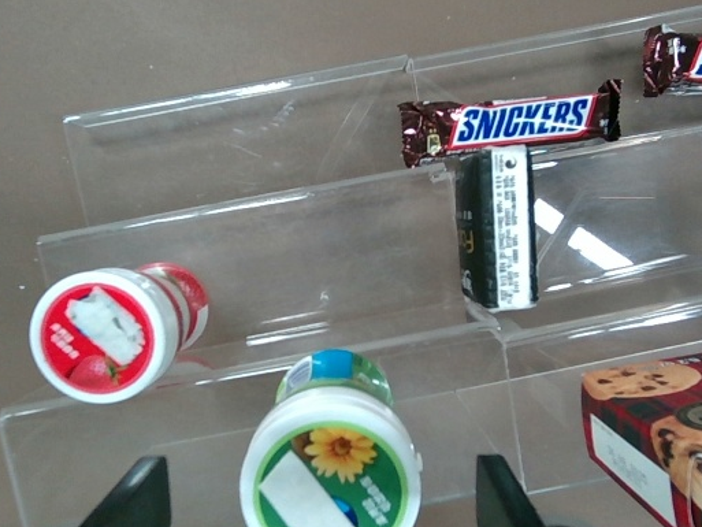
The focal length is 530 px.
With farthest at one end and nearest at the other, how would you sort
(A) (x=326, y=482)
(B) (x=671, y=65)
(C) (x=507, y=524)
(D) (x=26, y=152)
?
(D) (x=26, y=152)
(B) (x=671, y=65)
(A) (x=326, y=482)
(C) (x=507, y=524)

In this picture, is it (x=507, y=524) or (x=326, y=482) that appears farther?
(x=326, y=482)

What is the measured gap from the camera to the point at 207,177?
378 millimetres

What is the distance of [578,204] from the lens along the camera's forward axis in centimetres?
37.0

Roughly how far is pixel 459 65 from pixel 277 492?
12.70 inches

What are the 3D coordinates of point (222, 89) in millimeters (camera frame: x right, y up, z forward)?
(-90, 122, 375)

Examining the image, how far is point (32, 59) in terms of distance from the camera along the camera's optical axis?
0.372m

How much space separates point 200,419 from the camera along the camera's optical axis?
246 millimetres

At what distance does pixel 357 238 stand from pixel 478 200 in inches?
5.71

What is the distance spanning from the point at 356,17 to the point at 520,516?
353 millimetres

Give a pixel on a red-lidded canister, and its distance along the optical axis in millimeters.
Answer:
[106, 336], 211 millimeters

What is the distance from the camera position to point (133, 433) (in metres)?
0.244

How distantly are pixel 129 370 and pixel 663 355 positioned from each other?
0.791 feet

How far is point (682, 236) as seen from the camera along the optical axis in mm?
357

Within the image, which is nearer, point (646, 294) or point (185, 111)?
point (646, 294)

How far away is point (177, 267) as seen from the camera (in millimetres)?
287

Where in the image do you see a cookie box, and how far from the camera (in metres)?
(695, 431), 0.167 metres

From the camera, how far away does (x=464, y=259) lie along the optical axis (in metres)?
0.274

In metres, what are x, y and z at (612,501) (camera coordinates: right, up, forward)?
(0.202, -0.184, 0.396)
